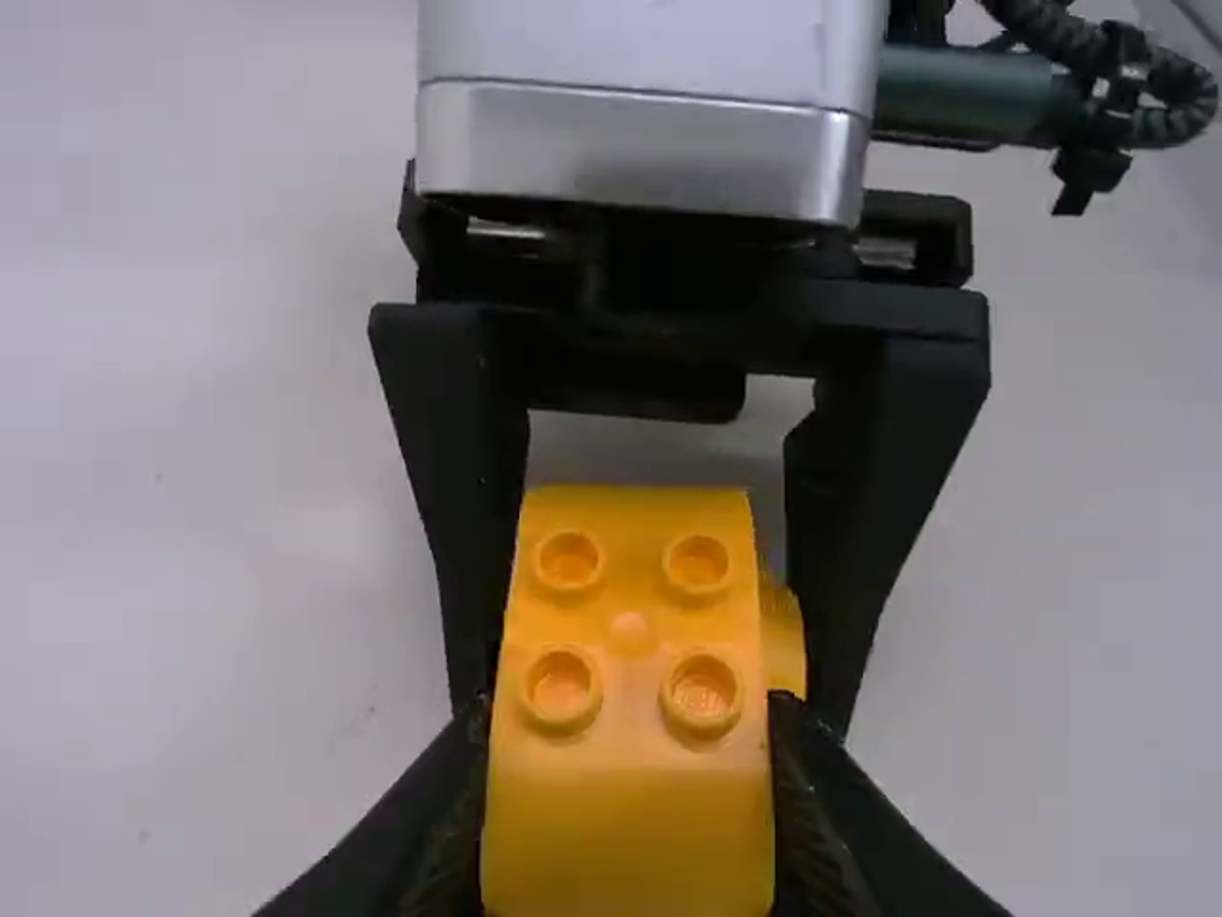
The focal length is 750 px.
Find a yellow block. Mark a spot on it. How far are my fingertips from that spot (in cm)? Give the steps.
Where the fingertips would meet: pixel (631, 736), depth ≈ 9.5 cm
Yellow block: pixel (631, 784), depth ≈ 8.1 cm
Ahead = object depth - fingertip depth = 8.1 - 9.5 = -1.4 cm
Right of the fingertips ≈ 0.0 cm
Down from the fingertips ≈ 0.0 cm
Straight-line distance = sqrt(ahead^2 + right^2 + down^2) = sqrt((-1.4)^2 + 0.0^2 + 0.0^2) = 1.4 cm
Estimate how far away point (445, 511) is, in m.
0.13
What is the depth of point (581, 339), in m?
0.13
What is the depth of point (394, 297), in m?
0.24
